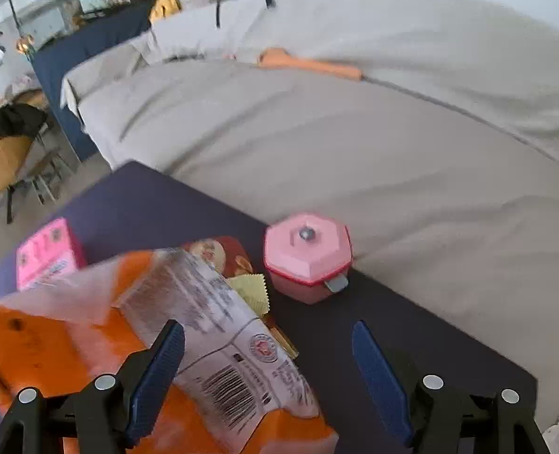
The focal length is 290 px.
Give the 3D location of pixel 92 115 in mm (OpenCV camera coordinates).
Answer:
(-803, -505, 1014)

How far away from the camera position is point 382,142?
1.367 ft

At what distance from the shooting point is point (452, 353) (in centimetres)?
16.7

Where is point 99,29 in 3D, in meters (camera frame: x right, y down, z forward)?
(-1.163, -1.359, 1.326)

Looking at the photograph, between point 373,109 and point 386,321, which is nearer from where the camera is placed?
point 386,321

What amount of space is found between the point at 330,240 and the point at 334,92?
1.616 ft

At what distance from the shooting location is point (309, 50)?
2.555 ft

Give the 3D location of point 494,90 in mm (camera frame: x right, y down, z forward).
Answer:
(463, -304, 446)

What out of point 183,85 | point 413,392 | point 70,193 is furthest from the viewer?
point 70,193

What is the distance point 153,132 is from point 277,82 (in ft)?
1.10

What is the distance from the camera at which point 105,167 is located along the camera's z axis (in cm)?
155.5

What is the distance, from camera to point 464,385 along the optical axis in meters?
0.15

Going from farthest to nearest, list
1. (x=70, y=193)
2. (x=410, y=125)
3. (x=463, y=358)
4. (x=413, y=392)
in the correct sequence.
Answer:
(x=70, y=193), (x=410, y=125), (x=463, y=358), (x=413, y=392)

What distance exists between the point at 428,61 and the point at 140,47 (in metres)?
1.67

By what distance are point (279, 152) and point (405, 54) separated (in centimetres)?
45.8

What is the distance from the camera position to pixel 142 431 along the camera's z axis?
57mm

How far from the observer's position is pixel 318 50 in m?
0.75

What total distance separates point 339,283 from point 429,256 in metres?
0.13

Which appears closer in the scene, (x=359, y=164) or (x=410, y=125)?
(x=359, y=164)

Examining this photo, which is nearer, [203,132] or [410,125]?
[410,125]

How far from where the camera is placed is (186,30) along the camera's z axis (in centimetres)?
118.0

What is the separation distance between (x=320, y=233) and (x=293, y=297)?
5.2cm

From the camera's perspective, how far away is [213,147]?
1.573ft
